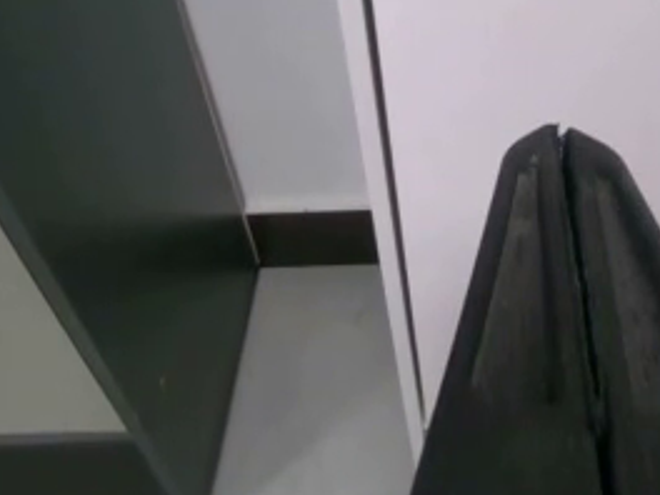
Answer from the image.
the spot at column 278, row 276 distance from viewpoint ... 82.9 cm
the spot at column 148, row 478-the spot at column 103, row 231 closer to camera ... the spot at column 103, row 231
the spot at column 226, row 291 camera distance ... 73.3 cm
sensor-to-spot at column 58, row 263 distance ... 46.2 cm
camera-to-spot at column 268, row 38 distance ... 64.1 cm
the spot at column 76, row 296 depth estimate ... 48.0 cm
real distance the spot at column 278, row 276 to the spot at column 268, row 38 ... 26.4 cm
